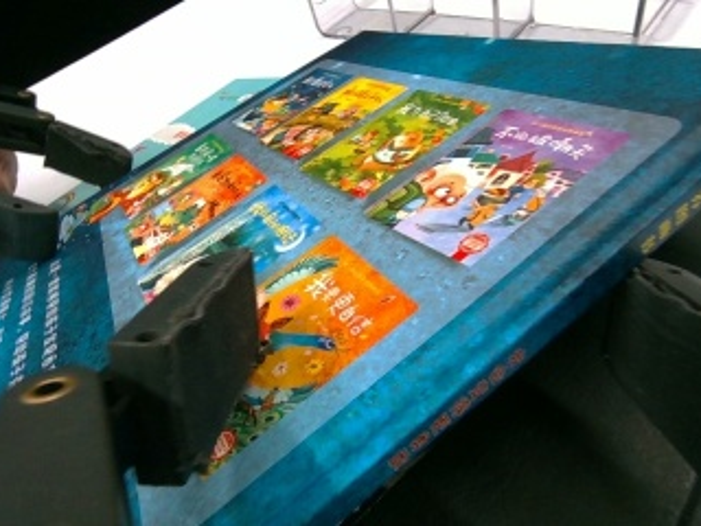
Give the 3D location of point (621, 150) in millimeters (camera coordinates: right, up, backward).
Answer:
(56, 23, -94)

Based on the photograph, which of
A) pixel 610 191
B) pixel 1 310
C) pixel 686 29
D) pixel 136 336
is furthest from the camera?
pixel 686 29

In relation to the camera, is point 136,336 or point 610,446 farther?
point 610,446

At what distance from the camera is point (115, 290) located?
6.10 inches

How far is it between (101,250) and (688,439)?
18.8cm

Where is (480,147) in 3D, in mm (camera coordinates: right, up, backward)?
(35, 30, -124)

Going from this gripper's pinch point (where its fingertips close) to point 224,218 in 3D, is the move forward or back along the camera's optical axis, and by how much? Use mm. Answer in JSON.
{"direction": "forward", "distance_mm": 52}

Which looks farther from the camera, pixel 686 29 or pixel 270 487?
pixel 686 29

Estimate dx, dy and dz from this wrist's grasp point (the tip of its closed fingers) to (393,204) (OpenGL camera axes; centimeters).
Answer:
(-0.8, 2.1, -0.6)

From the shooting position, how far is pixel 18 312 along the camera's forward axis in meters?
0.174

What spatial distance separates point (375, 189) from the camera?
13.0cm

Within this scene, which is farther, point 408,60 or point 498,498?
point 408,60

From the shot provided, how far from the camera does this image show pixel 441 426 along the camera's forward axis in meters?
0.069

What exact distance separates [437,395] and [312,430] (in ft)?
0.068

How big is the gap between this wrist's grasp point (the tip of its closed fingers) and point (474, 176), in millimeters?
29

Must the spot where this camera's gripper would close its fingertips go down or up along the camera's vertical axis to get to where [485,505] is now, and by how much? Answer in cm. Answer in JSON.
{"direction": "down", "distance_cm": 4.8}

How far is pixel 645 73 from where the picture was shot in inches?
4.68

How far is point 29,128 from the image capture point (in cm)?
22.6

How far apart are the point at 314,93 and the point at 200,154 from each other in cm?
5.8

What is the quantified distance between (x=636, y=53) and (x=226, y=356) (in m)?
0.140

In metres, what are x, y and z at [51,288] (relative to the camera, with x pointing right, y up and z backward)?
(-0.105, -0.009, -0.177)

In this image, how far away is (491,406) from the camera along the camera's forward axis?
0.117 meters

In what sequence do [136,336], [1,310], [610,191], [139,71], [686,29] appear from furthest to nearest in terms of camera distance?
[139,71] > [686,29] > [1,310] > [610,191] > [136,336]

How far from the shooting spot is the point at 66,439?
0.052m

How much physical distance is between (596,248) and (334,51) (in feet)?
0.706

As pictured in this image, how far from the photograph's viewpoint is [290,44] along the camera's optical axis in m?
0.383

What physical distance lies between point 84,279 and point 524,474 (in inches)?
6.05
